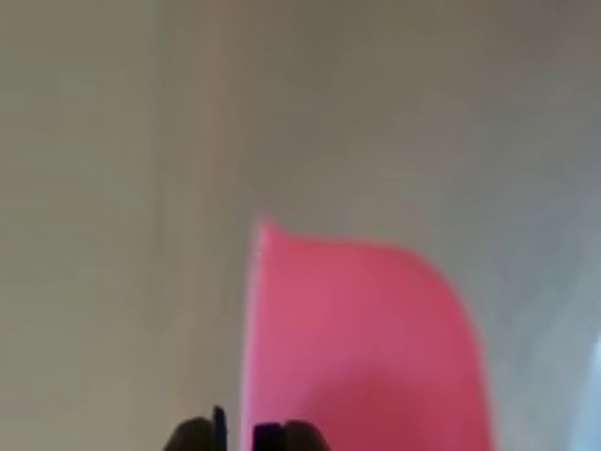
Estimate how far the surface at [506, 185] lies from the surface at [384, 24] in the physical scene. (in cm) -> Close to 7.2 cm.
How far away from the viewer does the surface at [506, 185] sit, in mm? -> Looks like 302 mm.
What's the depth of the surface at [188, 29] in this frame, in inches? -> 17.6 in.
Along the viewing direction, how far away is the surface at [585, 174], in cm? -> Estimated at 27.3 cm.
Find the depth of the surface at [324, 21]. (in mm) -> About 351 mm from the camera.
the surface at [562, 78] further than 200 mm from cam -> yes
